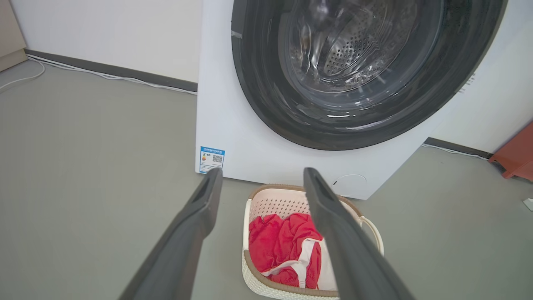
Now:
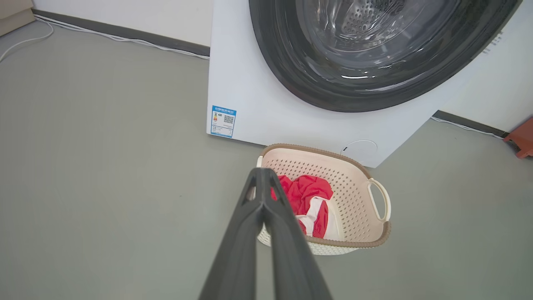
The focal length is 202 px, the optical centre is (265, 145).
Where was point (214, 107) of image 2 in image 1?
[202, 148]
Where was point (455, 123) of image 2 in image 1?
[441, 147]
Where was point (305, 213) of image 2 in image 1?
[296, 258]
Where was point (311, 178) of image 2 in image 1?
[302, 216]
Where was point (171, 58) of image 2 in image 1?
[162, 95]
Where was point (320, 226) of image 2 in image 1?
[313, 272]
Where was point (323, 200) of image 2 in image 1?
[315, 241]
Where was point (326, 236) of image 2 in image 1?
[319, 284]
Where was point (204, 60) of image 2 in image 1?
[193, 95]
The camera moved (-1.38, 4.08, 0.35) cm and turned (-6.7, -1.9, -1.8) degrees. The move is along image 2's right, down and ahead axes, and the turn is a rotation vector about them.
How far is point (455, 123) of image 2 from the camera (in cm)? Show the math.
In image 1: (441, 147)
Lens distortion: too large to triangulate
Depth by eye: about 113.7 cm
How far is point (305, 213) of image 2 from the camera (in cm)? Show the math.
In image 1: (296, 258)
Lens distortion: small
Without the rotation = (296, 258) rotated by (6.7, 1.9, 1.8) degrees = (298, 230)
Shift in y = 230 - 213 = 17 px
Pixels from centre = 230 - 145 = 85 px
Depth = (focal length * move down - pixels from centre * move ahead) / shift = (202 * 4.08 - 85 * 0.35) / 17 = (824.16 - 29.75) / 17 = 794.41 / 17 = 46.7 cm
